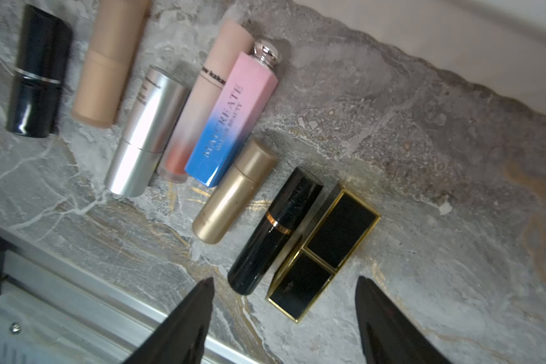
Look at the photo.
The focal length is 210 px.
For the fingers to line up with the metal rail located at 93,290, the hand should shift 0.16 meters left.
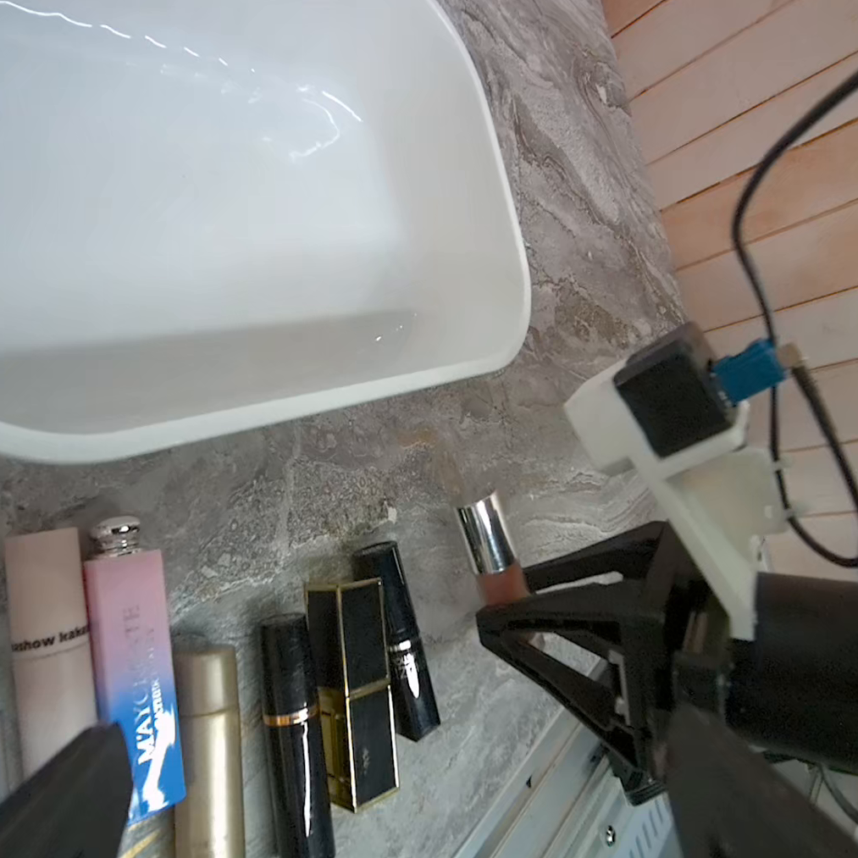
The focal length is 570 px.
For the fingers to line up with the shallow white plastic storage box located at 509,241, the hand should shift 0.05 meters right.
